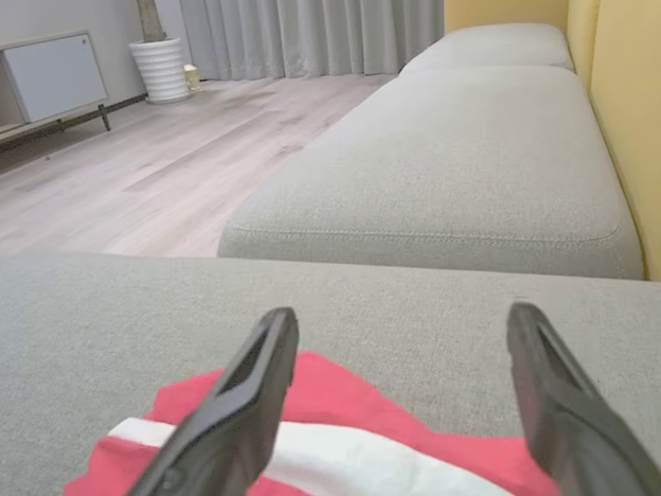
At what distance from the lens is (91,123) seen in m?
3.276

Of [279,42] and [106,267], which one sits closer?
[106,267]

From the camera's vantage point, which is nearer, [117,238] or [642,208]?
[642,208]

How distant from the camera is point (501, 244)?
1.954 feet

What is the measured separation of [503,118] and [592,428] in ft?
3.116

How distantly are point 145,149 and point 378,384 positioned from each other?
97.25 inches

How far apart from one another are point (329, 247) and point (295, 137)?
1867 millimetres

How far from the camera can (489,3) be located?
2591 millimetres

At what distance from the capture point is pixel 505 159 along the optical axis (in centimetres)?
74.2

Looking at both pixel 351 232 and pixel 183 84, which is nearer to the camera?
pixel 351 232

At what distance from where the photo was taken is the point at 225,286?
1.617 feet

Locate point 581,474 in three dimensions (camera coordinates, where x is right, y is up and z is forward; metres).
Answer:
(0.035, -0.032, 0.067)

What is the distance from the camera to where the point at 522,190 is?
65.7 centimetres

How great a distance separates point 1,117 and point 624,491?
3040 millimetres

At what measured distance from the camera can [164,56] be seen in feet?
11.563

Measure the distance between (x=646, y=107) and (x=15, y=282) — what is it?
0.787m

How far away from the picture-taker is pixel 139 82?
3690 mm

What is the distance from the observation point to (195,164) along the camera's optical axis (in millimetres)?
2247

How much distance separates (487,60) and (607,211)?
119.0 centimetres

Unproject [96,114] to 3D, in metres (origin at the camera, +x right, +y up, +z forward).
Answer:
(-1.398, 0.797, 3.381)

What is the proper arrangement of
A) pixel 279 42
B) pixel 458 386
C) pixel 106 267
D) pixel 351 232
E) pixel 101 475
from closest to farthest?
pixel 101 475 < pixel 458 386 < pixel 106 267 < pixel 351 232 < pixel 279 42

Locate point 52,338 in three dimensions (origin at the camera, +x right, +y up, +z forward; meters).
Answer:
(-0.222, -0.074, 0.443)

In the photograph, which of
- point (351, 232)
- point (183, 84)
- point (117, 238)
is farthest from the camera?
point (183, 84)
